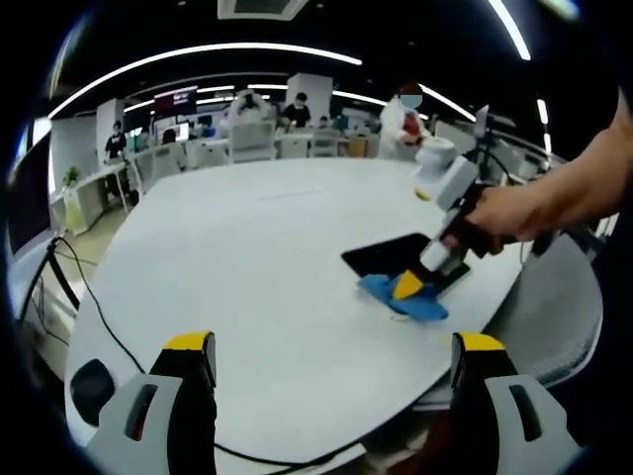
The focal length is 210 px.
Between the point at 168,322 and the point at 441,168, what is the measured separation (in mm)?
394

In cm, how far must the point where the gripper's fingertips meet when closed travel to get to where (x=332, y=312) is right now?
15.1

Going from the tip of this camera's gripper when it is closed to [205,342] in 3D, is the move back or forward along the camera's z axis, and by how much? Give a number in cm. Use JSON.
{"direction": "back", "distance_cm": 4.1}

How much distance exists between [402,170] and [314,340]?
4.109 feet

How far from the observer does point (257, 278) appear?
31.2cm

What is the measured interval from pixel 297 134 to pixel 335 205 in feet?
10.434

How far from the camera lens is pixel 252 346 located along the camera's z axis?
21.0 cm

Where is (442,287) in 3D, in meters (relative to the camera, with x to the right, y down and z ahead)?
(0.194, 0.078, 0.311)

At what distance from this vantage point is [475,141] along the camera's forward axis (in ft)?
4.377

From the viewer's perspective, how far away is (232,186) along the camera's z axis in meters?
0.702

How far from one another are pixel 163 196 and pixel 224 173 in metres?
0.335

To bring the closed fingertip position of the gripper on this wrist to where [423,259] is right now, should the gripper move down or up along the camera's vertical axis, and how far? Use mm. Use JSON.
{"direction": "up", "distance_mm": 30}

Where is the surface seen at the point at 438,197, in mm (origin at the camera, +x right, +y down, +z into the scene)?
(120, -47, 200)

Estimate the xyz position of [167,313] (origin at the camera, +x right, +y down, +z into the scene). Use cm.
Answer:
(-22.8, 10.3, 22.3)

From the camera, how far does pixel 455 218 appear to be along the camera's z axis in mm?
192

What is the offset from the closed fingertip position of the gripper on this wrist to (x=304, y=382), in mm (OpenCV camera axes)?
(-21, 95, 56)

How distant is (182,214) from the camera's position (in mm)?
488

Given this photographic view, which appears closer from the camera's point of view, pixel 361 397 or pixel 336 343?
pixel 361 397

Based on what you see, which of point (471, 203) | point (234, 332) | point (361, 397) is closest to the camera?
point (361, 397)

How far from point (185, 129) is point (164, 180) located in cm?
203.9

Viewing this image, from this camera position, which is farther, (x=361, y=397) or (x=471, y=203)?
(x=471, y=203)

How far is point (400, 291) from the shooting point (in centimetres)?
25.6

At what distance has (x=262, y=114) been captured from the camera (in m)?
2.069

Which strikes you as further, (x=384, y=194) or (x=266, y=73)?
(x=266, y=73)

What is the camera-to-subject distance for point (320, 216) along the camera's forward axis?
0.521m

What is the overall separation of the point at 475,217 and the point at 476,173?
0.048 meters

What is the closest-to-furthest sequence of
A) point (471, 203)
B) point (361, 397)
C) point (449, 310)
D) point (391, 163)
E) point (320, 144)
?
point (361, 397) < point (471, 203) < point (449, 310) < point (391, 163) < point (320, 144)
